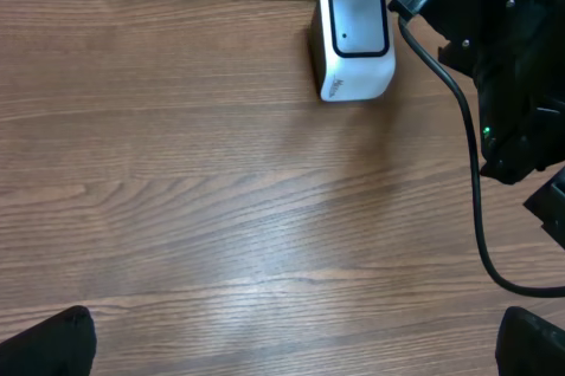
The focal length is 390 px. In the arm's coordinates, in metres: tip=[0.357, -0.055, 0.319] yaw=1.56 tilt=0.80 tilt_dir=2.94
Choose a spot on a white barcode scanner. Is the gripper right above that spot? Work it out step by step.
White barcode scanner: at (352, 31)
Spot straight below the gripper: (228, 323)
Gap right in the image ~ 0.121 m
Gap up in the image ~ 0.325 m
Image right, in the arm's axes = (cos(yaw), sin(yaw)) = (cos(1.56), sin(1.56)) = (0.011, 1.000)
Image up, in the arm's axes = (-sin(yaw), cos(yaw)) = (-1.000, 0.011)
Move = gap right * image right + gap up * image up = 0.121 * (0.011, 1.000) + 0.325 * (-1.000, 0.011) = (-0.324, 0.125) m
Goal = tip + move = (0.357, -0.055) + (-0.324, 0.125) = (0.033, 0.070) m
Distance to move = sqrt((-0.324)**2 + 0.125**2) = 0.347 m
Lined up (within 0.02 m)? 0.347 >= 0.02, so no
